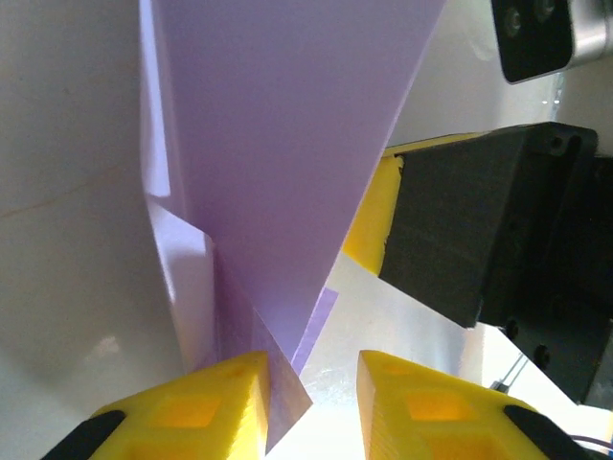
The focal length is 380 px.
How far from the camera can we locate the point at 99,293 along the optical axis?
9.4cm

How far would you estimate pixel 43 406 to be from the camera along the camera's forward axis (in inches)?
3.51

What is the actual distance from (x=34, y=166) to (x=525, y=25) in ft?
0.477

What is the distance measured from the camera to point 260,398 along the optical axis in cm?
8.0

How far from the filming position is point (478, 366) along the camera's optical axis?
38.1 cm

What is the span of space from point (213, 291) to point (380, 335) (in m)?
0.120

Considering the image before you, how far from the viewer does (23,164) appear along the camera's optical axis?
7.7cm

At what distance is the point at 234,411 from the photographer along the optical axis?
0.208ft

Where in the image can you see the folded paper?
(287, 144)

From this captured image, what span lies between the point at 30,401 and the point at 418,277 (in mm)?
102

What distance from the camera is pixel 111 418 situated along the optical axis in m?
0.061

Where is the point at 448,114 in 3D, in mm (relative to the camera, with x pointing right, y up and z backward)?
(83, 67, -219)

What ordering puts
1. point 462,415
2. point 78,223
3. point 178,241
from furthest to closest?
point 178,241 → point 78,223 → point 462,415

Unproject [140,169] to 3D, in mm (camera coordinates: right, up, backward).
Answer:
(-42, 15, -95)

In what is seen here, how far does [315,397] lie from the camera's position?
0.567 feet

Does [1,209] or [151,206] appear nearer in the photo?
[1,209]

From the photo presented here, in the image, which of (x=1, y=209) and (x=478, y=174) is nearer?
(x=1, y=209)

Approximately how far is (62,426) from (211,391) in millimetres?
52
